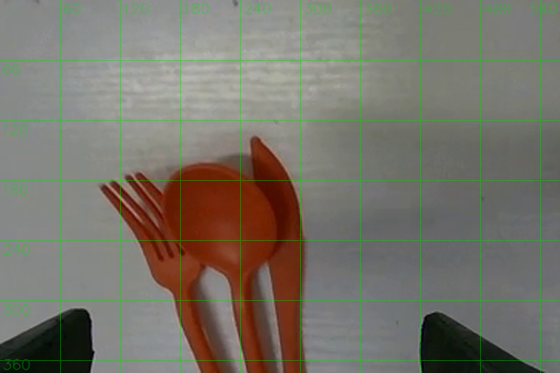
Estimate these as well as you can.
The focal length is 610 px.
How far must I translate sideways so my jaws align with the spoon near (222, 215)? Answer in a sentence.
The side-to-side move that centers the gripper on the spoon near (222, 215) is 1.3 cm to the left.
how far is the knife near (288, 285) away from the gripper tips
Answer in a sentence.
The knife near (288, 285) lies roughly 6.9 cm from the fingertips.
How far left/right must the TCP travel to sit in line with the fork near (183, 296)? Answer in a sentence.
To be in line with the fork near (183, 296), the fingertips should slide 3.0 cm to the left.
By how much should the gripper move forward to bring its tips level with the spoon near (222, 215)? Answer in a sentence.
The along-axis distance from the fingertips to the spoon near (222, 215) works out to 6.1 cm.
